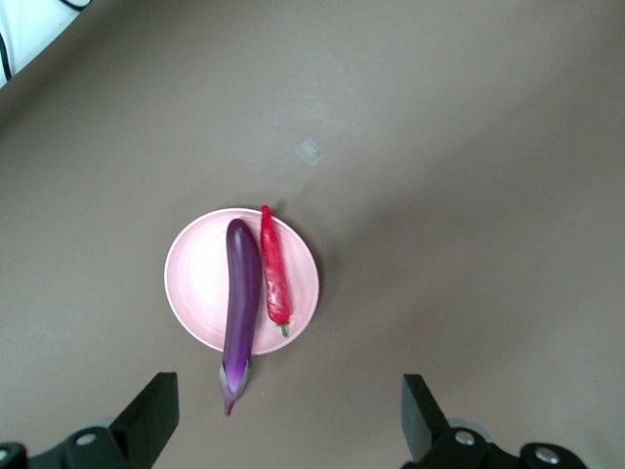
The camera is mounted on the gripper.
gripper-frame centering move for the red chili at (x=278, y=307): left 37 millimetres; down 52 millimetres
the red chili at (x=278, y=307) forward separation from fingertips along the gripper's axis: 312 millimetres
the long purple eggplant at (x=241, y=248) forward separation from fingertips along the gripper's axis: 291 millimetres
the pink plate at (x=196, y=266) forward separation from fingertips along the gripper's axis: 333 millimetres
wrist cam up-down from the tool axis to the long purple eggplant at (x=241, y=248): up 25 millimetres
